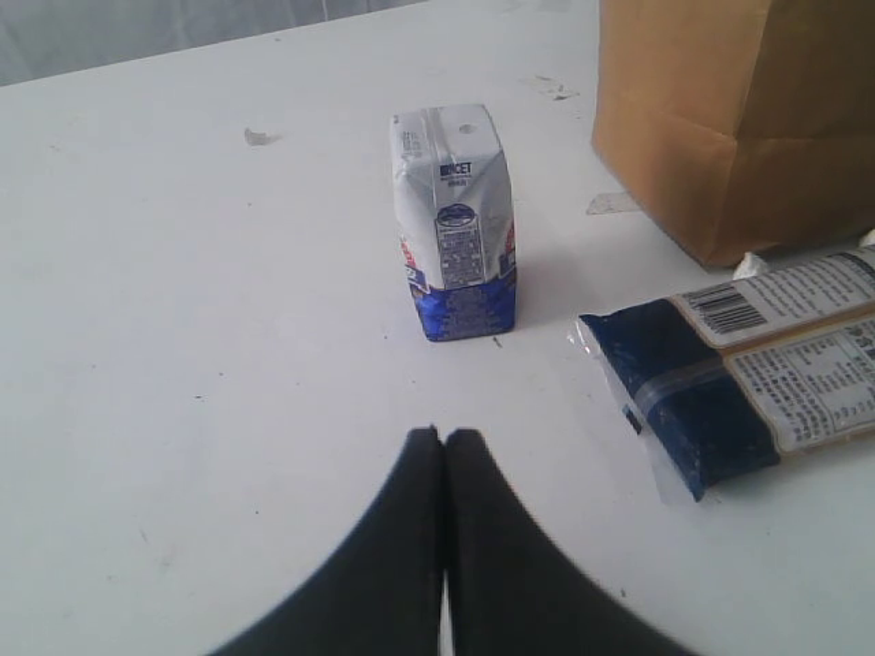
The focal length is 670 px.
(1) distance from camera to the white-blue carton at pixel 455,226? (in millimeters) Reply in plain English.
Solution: Seen from the camera, the white-blue carton at pixel 455,226 lies at a depth of 283 millimeters.
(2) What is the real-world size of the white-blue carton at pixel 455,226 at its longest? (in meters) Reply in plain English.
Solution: End to end, the white-blue carton at pixel 455,226 spans about 0.108 meters.
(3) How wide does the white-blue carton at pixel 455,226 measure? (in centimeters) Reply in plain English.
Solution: The real-world width of the white-blue carton at pixel 455,226 is close to 5.0 centimeters.
